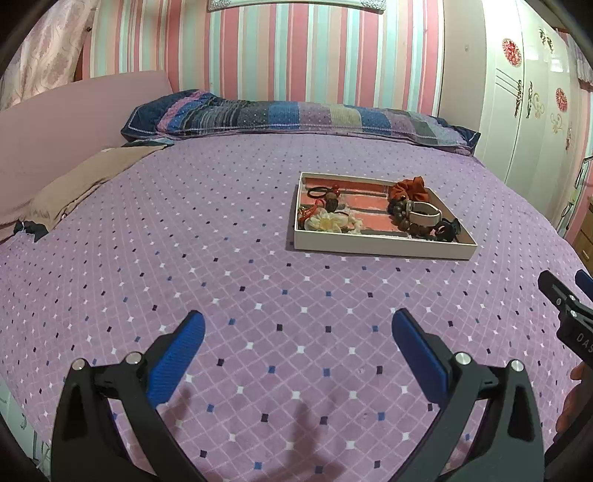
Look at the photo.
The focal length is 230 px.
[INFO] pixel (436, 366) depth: 6.2 cm
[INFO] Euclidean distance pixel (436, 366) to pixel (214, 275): 28.0 cm
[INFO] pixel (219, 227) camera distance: 38.8 cm
